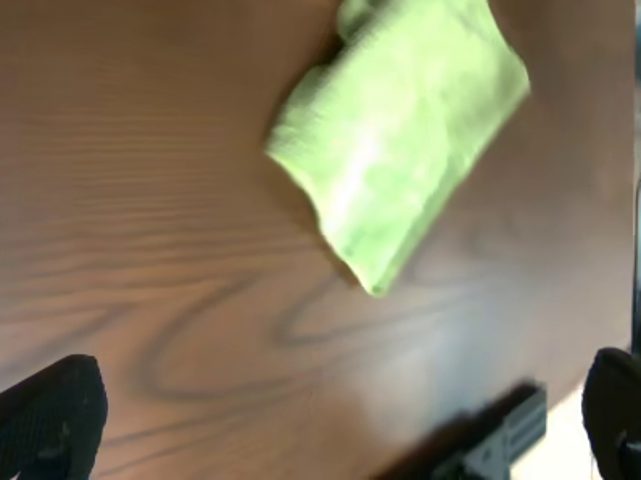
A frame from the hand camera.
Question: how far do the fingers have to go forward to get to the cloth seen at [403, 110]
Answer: 0.341 m

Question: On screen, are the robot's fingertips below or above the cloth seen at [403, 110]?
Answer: below

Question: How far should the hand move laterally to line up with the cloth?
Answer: right: 0.055 m

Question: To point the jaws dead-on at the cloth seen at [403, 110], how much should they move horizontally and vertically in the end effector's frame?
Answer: right: 0.055 m and down: 0.056 m

